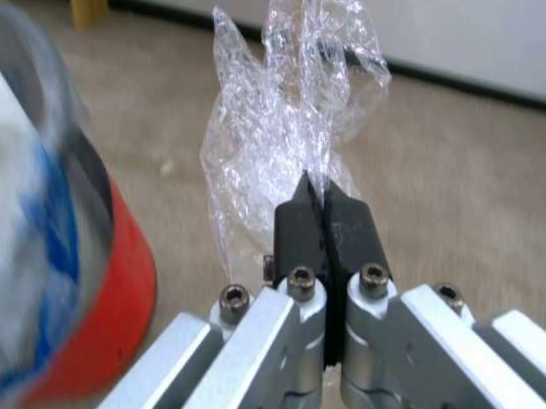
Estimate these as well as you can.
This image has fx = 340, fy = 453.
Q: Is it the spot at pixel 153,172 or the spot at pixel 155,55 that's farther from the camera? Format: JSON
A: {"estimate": "spot at pixel 155,55"}
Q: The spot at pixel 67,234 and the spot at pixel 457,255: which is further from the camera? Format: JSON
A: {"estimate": "spot at pixel 457,255"}
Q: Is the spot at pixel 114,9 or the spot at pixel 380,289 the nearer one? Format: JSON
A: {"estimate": "spot at pixel 380,289"}
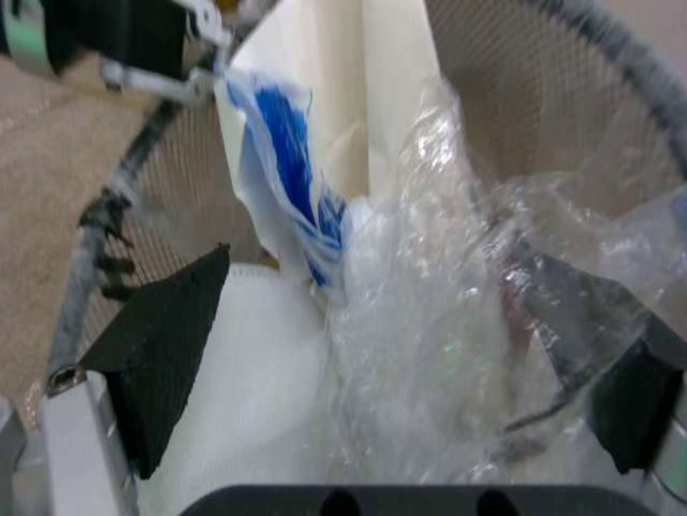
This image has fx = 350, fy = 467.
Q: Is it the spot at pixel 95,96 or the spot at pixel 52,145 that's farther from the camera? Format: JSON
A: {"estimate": "spot at pixel 95,96"}
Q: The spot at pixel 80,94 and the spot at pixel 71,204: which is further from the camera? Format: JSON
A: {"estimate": "spot at pixel 80,94"}
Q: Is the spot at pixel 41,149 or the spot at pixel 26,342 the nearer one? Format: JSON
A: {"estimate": "spot at pixel 26,342"}
